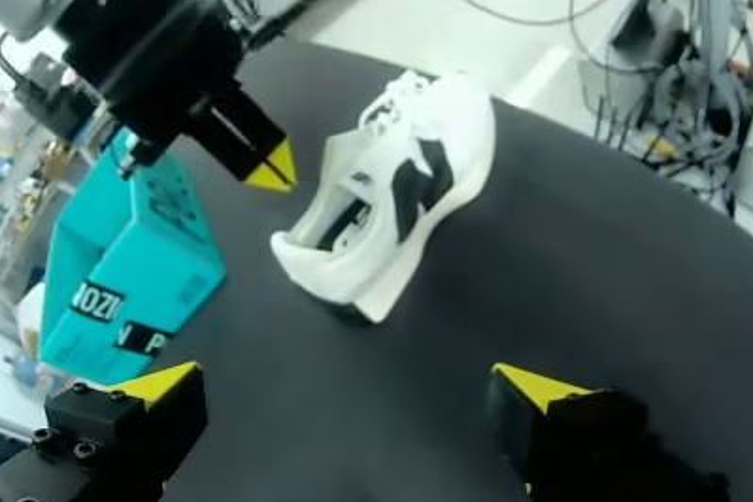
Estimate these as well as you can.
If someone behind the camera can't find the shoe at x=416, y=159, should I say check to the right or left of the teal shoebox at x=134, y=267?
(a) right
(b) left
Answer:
a
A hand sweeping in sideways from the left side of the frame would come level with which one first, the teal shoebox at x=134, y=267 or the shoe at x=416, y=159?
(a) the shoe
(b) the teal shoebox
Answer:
b
